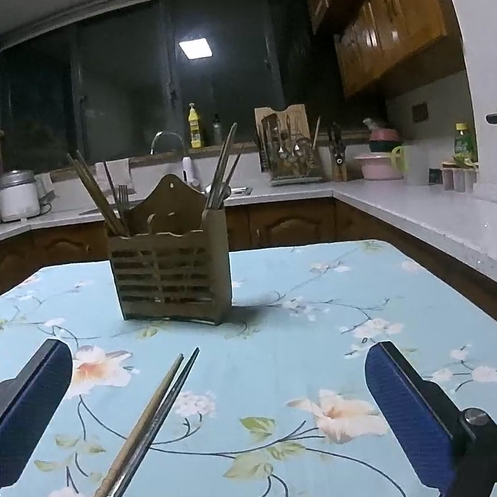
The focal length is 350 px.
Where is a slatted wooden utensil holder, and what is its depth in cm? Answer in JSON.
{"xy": [175, 275], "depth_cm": 43.3}
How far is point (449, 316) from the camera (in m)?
0.333
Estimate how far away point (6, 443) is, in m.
0.061
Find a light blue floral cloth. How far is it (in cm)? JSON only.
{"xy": [273, 476], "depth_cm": 18.2}
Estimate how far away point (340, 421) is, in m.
0.223
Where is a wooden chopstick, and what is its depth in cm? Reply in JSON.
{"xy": [153, 404], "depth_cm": 27.3}
